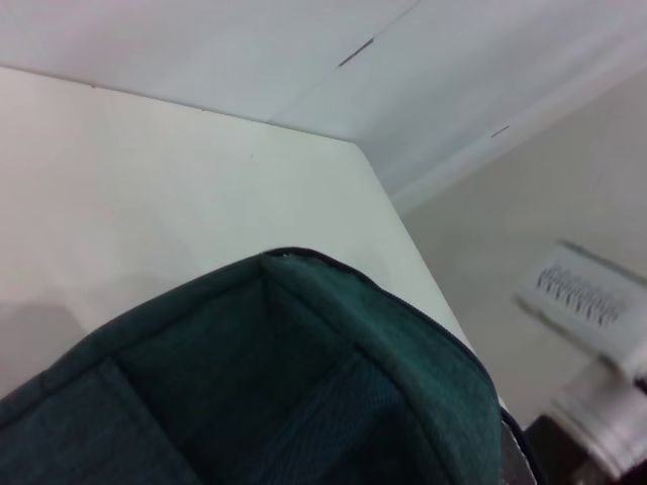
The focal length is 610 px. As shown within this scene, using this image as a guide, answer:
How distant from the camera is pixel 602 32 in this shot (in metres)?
0.94

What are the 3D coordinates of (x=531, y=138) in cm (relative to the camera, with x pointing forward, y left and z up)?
(147.2, -50.7, 25.3)

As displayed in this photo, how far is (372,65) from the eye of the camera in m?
0.67

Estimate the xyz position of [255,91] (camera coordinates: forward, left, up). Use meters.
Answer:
(0.597, 0.060, 0.149)

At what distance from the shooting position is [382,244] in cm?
79.5

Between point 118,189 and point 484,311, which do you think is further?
point 484,311

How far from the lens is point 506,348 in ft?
5.21

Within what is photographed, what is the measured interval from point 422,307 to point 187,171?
401mm

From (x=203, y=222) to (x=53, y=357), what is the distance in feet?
0.63

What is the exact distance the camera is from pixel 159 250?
0.44m

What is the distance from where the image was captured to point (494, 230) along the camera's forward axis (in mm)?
1543

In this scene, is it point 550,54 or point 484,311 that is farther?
point 484,311

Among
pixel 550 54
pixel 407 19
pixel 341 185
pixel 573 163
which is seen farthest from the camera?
pixel 573 163

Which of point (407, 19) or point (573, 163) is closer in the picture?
point (407, 19)

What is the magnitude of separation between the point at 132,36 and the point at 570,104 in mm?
1137

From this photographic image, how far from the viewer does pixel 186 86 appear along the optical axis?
530 mm

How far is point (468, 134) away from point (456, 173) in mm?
287

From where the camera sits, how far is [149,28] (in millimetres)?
432

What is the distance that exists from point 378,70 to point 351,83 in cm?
3.3

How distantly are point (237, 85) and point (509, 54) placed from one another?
1.446 ft

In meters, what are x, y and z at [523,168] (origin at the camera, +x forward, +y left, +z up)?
(1.493, -0.495, 0.186)

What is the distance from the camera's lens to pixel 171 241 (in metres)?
0.46

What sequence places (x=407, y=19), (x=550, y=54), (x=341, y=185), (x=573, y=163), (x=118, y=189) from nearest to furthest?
(x=118, y=189) → (x=407, y=19) → (x=341, y=185) → (x=550, y=54) → (x=573, y=163)
